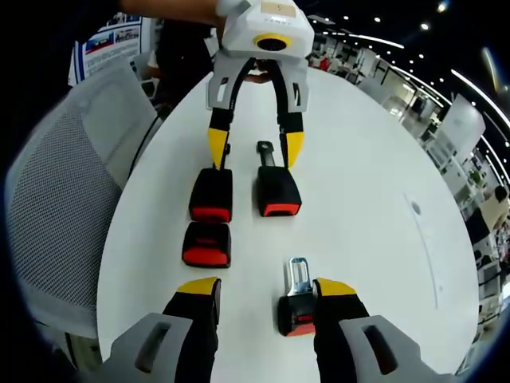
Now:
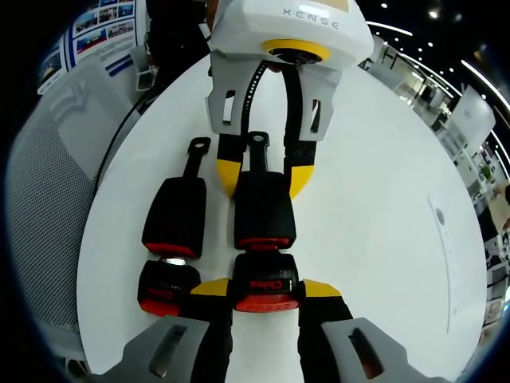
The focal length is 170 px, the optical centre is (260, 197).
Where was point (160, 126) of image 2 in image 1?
[183, 131]
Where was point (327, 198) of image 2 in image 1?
[316, 186]
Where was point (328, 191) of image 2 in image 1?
[317, 182]
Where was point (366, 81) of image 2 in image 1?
[353, 95]
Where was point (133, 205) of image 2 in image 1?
[168, 188]
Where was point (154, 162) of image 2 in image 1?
[183, 157]
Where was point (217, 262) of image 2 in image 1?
[241, 226]
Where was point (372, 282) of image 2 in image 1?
[355, 245]
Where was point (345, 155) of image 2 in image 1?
[330, 158]
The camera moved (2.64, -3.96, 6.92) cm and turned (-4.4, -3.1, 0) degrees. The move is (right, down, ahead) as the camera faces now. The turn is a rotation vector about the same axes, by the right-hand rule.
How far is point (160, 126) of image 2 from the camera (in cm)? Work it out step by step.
Match in image 1: (183, 131)
Lens distortion: too large to triangulate
Depth: about 23.2 cm
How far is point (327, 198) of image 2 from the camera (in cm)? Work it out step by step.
Match in image 1: (316, 186)
Lens distortion: small
With the camera's turn undone = (316, 186) rotated by (4.4, 3.1, 0) degrees = (327, 172)
Shift in y = 172 - 198 = -26 px
Pixels from centre = 172 - 197 = -25 px
Depth = (focal length * move down - pixels from centre * move ahead) / shift = (170 * (-3.96) - (-25) * 6.92) / (-26) = (-673.2 - (-173)) / (-26) = -500.2 / (-26) = 19.2 cm
